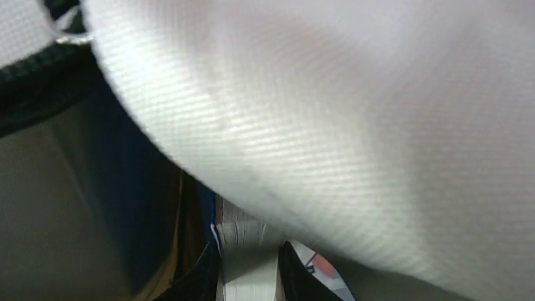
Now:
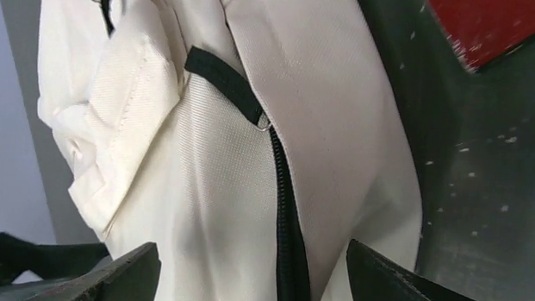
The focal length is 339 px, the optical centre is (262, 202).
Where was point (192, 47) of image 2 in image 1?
out of view
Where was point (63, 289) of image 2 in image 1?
on the gripper
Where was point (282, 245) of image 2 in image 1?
moved
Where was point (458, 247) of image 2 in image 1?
out of view
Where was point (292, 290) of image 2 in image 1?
moved
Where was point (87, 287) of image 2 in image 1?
on the gripper
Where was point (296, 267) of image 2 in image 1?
moved
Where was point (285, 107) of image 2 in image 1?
out of view
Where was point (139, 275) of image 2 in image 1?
on the gripper
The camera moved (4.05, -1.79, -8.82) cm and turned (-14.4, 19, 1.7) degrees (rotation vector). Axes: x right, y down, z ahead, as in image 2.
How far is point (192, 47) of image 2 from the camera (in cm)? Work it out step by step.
In image 1: out of view, so can't triangulate
Depth ≈ 14.4 cm
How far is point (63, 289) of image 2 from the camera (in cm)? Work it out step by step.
In image 1: it moves with the camera, so can't triangulate
Depth ≈ 9.2 cm
